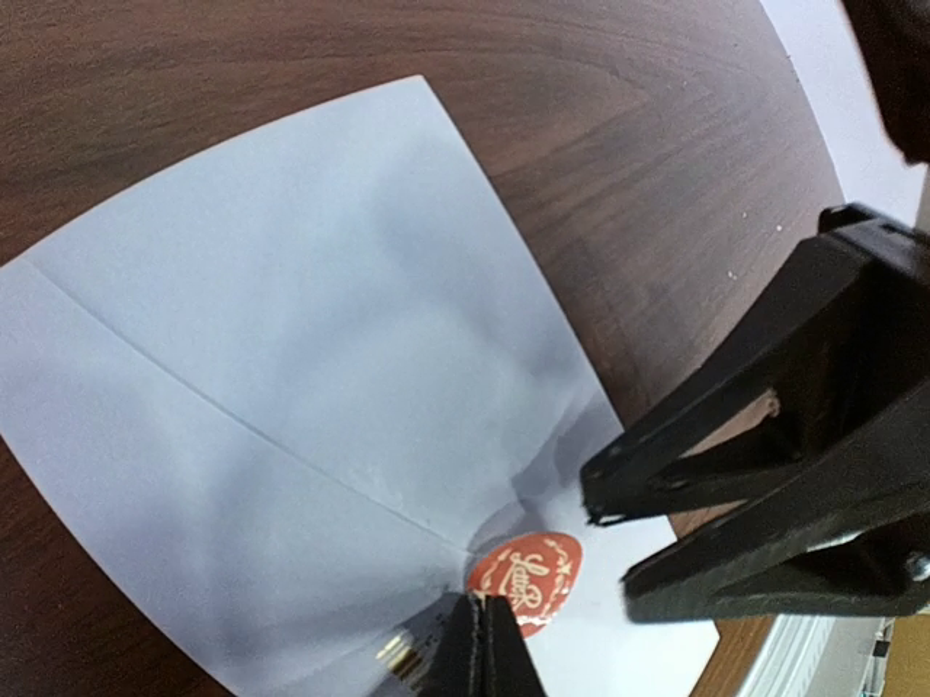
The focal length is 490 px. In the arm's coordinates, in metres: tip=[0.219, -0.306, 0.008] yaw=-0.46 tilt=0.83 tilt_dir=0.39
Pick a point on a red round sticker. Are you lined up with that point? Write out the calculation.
Red round sticker: at (531, 569)
Going straight down, the gripper lands at: (468, 610)
Offset right in the image ≈ 0.013 m
Offset up in the image ≈ 0.009 m
Image right, in the arm's axes = (cos(yaw), sin(yaw)) = (cos(-0.46), sin(-0.46)) = (0.896, -0.444)
Image up, in the arm's axes = (-sin(yaw), cos(yaw)) = (0.444, 0.896)
Move = offset right * image right + offset up * image up = 0.013 * (0.896, -0.444) + 0.009 * (0.444, 0.896) = (0.016, 0.002) m
New position = tip + move = (0.219, -0.306) + (0.016, 0.002) = (0.235, -0.304) m
Length of the move = sqrt(0.016^2 + 0.002^2) = 0.016 m
Lined up (within 0.02 m)? 0.016 < 0.02, so yes
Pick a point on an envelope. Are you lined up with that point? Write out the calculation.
Envelope: at (298, 381)
Going straight down, the gripper lands at: (468, 610)
Offset right in the image ≈ -0.038 m
Offset up in the image ≈ 0.047 m
Image right, in the arm's axes = (cos(yaw), sin(yaw)) = (cos(-0.46), sin(-0.46)) = (0.896, -0.444)
Image up, in the arm's axes = (-sin(yaw), cos(yaw)) = (0.444, 0.896)
Move = offset right * image right + offset up * image up = -0.038 * (0.896, -0.444) + 0.047 * (0.444, 0.896) = (-0.013, 0.059) m
New position = tip + move = (0.219, -0.306) + (-0.013, 0.059) = (0.206, -0.247) m
Length of the move = sqrt((-0.013)^2 + 0.059^2) = 0.060 m
Lined up (within 0.02 m)? 0.060 >= 0.02, so no
